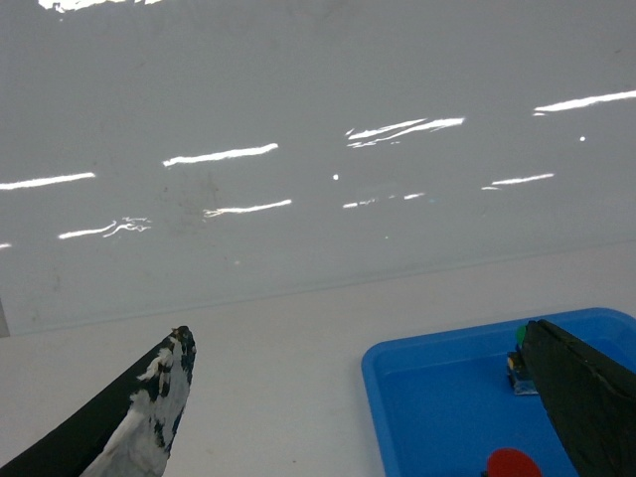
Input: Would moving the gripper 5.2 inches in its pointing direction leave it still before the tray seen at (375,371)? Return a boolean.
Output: true
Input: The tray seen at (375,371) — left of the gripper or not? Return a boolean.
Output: false
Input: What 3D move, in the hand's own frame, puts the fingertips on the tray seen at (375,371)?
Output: 1.9 inches to the right / 11.0 inches down / 9.5 inches forward
